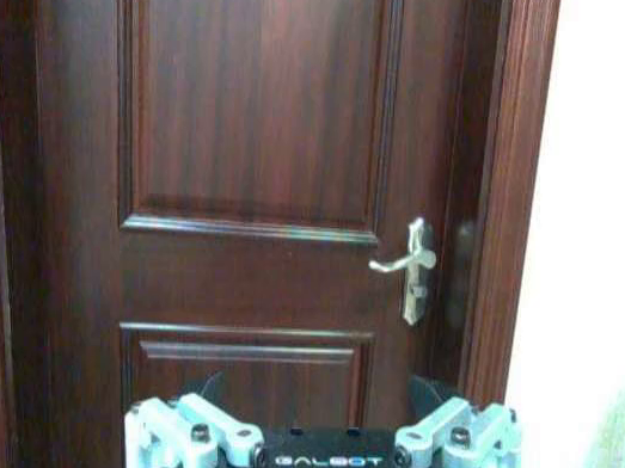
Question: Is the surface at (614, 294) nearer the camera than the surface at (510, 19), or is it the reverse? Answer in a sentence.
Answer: The closer one is the surface at (510, 19).

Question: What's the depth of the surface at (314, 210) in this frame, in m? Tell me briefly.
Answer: Depth: 0.652 metres.

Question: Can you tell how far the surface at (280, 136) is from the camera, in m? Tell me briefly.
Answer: 0.632 metres or so.

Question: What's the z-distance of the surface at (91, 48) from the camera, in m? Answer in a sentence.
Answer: It's roughly 0.574 metres from the lens.

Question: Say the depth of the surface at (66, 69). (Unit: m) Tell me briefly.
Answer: Approximately 0.570 metres.

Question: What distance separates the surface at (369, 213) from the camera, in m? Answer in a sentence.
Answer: Its depth is about 0.667 metres.

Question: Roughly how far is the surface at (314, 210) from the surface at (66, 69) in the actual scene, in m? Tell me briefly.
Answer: Around 0.412 metres.

